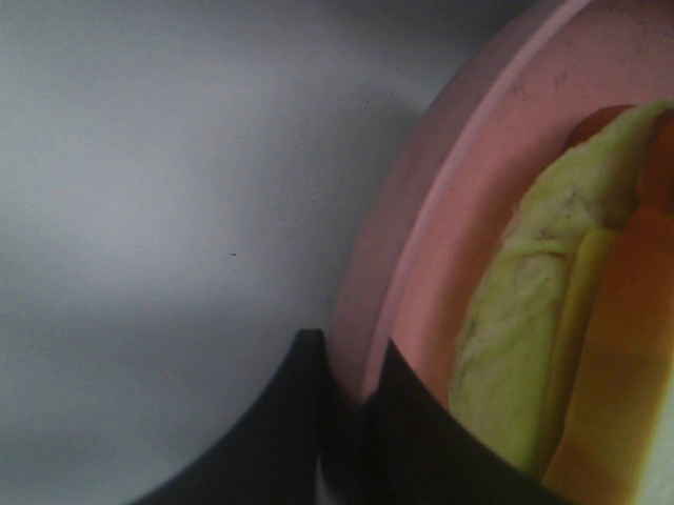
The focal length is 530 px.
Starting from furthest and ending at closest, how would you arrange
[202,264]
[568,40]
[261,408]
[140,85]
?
[202,264] > [140,85] > [568,40] > [261,408]

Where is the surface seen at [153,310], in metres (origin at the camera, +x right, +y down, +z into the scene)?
(-0.075, 0.033, 0.217)

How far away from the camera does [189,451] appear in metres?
0.242

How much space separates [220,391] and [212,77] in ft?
0.459

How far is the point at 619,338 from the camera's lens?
0.115 metres

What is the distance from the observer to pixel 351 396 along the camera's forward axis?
9.3cm

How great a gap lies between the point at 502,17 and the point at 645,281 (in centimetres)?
22.1

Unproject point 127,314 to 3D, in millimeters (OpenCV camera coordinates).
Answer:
(-83, 33, 211)

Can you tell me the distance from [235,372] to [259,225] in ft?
0.232

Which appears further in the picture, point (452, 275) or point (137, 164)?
point (137, 164)

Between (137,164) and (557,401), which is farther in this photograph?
(137,164)

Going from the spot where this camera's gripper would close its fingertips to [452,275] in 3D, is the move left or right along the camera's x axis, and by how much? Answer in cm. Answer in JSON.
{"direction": "right", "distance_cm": 2.9}

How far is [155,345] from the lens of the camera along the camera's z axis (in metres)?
0.221

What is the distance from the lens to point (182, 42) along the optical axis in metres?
0.201

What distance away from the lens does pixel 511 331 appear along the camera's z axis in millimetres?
128

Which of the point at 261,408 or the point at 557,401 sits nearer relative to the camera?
the point at 261,408

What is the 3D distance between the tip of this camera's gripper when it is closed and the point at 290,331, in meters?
0.141

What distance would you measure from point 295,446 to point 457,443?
23 millimetres

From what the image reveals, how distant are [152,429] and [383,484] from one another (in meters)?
0.185

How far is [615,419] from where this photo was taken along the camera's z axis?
114mm

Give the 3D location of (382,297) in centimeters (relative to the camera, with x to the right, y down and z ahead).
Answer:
(0.8, 1.1, 9.0)

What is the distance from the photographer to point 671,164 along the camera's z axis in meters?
0.118

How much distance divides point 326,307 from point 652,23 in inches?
7.24

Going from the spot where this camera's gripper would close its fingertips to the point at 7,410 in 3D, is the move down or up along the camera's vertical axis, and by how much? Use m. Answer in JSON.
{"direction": "down", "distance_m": 0.034}

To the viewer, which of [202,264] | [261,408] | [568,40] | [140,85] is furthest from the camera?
[202,264]

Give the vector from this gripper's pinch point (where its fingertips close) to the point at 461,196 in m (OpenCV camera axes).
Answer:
(0.030, -0.040, 0.007)

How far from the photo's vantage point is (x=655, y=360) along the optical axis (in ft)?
0.360
